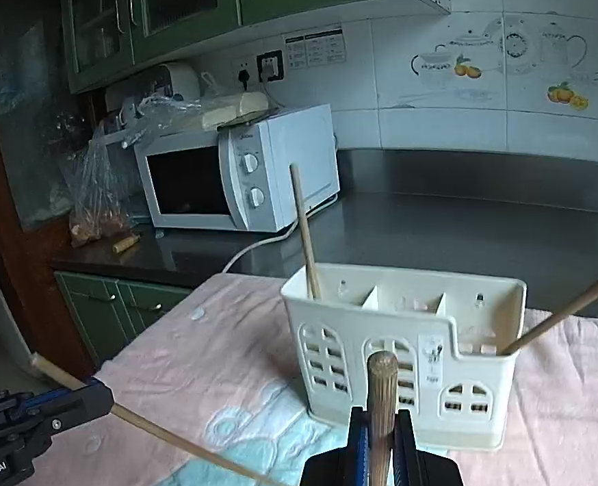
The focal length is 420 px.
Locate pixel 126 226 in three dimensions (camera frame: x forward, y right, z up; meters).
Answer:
(1.218, -0.528, 0.065)

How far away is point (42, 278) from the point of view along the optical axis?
1.201 meters

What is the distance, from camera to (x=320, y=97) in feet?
3.717

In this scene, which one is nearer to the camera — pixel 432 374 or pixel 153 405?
pixel 432 374

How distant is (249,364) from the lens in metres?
0.501

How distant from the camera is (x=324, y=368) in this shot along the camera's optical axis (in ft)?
1.178

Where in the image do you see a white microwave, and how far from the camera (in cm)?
(239, 172), 89.2 cm

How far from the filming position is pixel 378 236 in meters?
0.836

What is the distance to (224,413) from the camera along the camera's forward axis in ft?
1.401

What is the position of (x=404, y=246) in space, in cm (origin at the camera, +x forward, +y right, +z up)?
(77.7, 19.8, -0.4)

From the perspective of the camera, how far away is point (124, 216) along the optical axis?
121.4 centimetres

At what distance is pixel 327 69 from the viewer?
1089mm

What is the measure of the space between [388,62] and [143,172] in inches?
27.20

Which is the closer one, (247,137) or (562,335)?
(562,335)

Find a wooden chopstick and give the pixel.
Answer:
[185,446]

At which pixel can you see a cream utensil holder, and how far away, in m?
(410,362), 0.306 m

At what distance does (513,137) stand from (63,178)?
1408mm

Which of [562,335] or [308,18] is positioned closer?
[562,335]

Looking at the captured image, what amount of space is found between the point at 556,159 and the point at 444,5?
45.0cm

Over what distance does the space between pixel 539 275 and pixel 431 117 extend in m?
0.554
